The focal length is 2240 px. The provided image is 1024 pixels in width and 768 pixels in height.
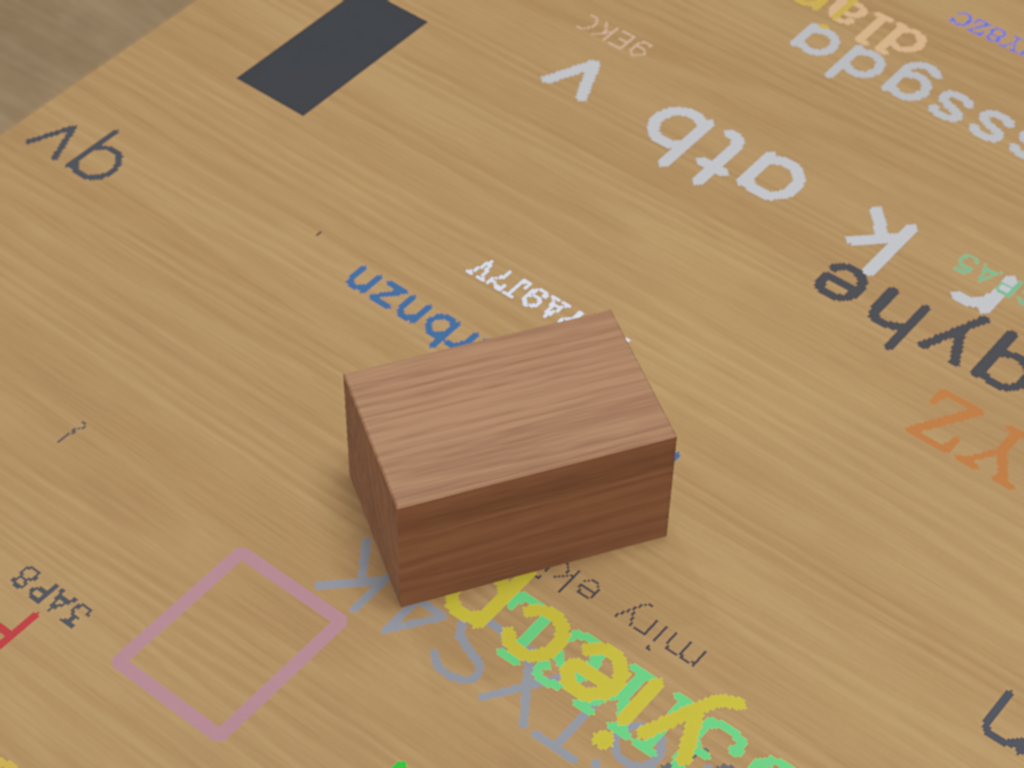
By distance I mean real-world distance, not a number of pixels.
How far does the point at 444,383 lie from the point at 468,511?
0.025 meters

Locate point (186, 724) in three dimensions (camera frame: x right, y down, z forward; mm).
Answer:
(-55, 58, 379)

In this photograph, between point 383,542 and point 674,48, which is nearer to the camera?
point 383,542

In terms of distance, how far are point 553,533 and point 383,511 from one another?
0.100 ft

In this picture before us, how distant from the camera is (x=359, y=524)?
0.408 m

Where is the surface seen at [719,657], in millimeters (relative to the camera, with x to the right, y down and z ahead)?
(36, 48, 389)

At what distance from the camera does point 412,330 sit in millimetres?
441

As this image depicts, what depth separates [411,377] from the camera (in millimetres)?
394

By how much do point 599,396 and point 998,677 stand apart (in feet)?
0.277

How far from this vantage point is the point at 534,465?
0.381m

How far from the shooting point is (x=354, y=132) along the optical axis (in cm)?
48.0

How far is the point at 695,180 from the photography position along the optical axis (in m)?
0.471

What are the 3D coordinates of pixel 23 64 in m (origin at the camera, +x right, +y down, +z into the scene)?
(-0.382, -0.250, 1.750)

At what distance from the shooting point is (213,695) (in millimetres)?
383

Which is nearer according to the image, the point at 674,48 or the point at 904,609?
the point at 904,609

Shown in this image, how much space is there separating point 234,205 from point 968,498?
161 millimetres

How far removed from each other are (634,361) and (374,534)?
56 millimetres

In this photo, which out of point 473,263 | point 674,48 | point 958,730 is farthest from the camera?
point 674,48

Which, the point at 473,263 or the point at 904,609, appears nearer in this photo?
the point at 904,609

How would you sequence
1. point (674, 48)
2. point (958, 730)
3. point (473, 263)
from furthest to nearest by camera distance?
point (674, 48) > point (473, 263) > point (958, 730)

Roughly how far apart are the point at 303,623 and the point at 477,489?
0.042 metres

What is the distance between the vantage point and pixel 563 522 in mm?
393

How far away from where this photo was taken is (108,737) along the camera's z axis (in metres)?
0.377
